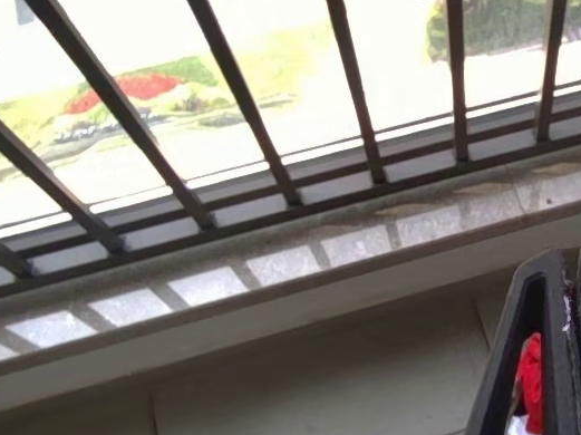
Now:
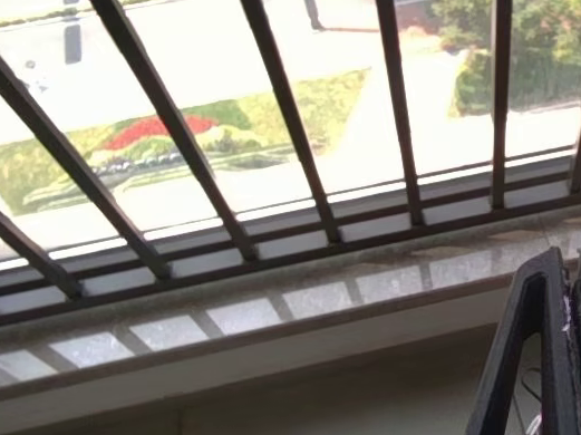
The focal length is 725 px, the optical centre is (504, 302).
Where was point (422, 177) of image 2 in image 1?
[380, 133]
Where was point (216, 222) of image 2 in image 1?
[166, 191]
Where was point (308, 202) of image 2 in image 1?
[262, 165]
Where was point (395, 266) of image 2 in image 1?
[359, 226]
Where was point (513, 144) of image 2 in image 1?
[475, 93]
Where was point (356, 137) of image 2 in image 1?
[308, 94]
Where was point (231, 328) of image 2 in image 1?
[195, 299]
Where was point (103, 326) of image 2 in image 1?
[58, 304]
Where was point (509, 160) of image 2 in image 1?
[471, 110]
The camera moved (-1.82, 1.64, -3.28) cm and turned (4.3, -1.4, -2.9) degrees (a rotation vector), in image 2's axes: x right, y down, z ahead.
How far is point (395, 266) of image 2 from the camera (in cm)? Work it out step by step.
In image 1: (359, 226)
Lens distortion: small
Without the rotation = (359, 226) rotated by (-4.3, 1.4, 2.9) degrees = (381, 274)
Disparity in x = 381 - 395 = -14 px
Pixels from centre = 381 - 504 = -123 px
Depth = (focal length · move right - pixels from centre · move ahead) / disparity = (725 · (-1.82) - (-123) · (-3.28)) / (-14) = (-1319.5 - 403.44) / (-14) = -1722.94 / (-14) = 123.1 cm
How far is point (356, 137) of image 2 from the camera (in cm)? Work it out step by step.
In image 1: (308, 94)
Lens distortion: small
Without the rotation = (308, 94) rotated by (-4.3, 1.4, 2.9) degrees = (339, 144)
Disparity in x = 339 - 356 = -17 px
Pixels from centre = 339 - 504 = -165 px
Depth = (focal length · move right - pixels from centre · move ahead) / disparity = (725 · (-1.82) - (-165) · (-3.28)) / (-17) = (-1319.5 - 541.2) / (-17) = -1860.7 / (-17) = 109.5 cm
